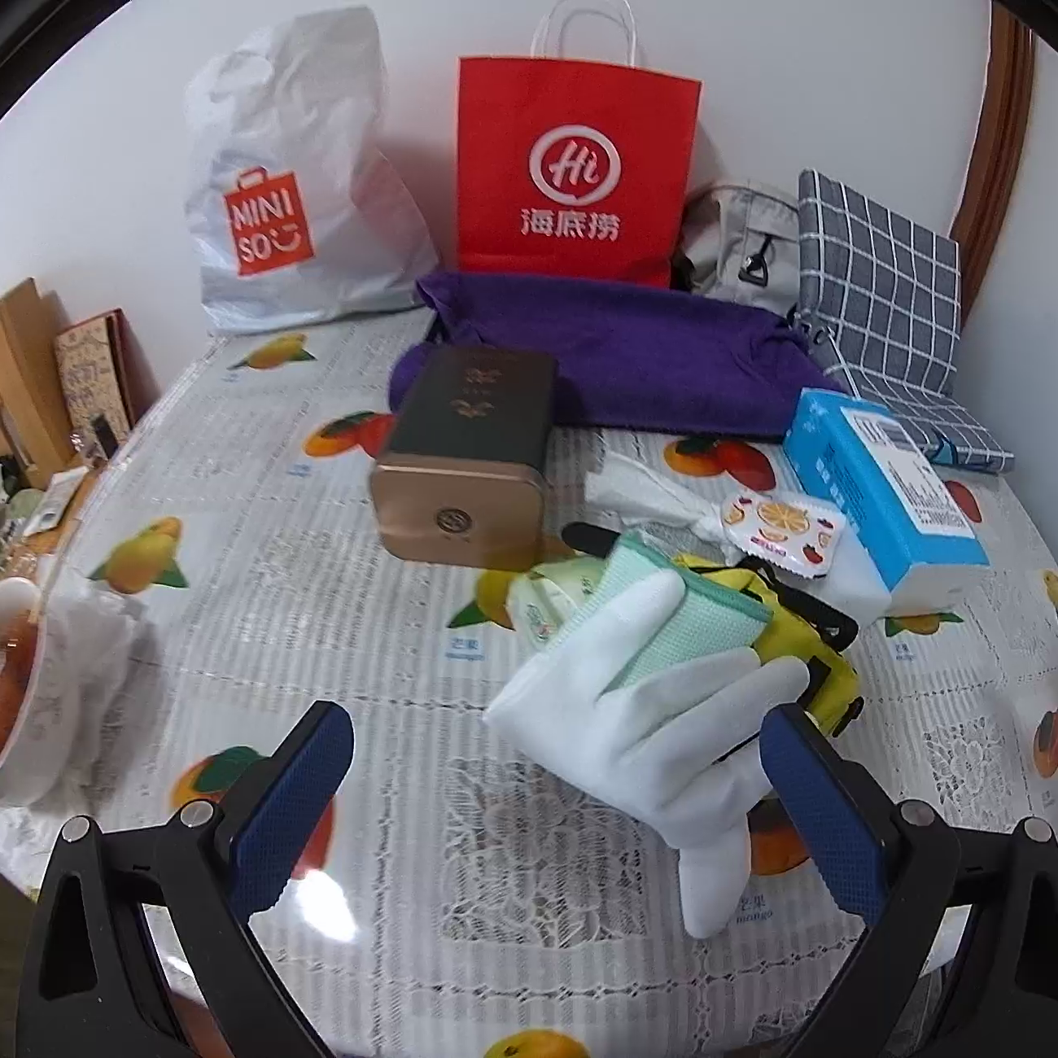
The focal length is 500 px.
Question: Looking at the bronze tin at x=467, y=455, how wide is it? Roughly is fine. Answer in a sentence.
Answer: Side to side, the width of the bronze tin at x=467, y=455 is about 7 cm.

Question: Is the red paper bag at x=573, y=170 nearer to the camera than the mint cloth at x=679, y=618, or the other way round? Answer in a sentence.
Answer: Between the mint cloth at x=679, y=618 and the red paper bag at x=573, y=170, the one closer to the camera is the mint cloth.

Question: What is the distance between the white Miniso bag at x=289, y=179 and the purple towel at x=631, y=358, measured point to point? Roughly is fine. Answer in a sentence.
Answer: The actual distance between the white Miniso bag at x=289, y=179 and the purple towel at x=631, y=358 is close to 34 cm.

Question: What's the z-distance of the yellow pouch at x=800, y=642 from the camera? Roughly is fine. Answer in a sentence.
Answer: From the viewpoint of this photo, the yellow pouch at x=800, y=642 is 19 cm away.

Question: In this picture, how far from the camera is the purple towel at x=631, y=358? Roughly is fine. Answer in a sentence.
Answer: In camera coordinates, the purple towel at x=631, y=358 has a depth of 40 cm.

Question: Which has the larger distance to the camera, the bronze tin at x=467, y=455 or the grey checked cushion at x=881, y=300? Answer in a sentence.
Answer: Between the bronze tin at x=467, y=455 and the grey checked cushion at x=881, y=300, the greater distance from the camera belongs to the grey checked cushion.

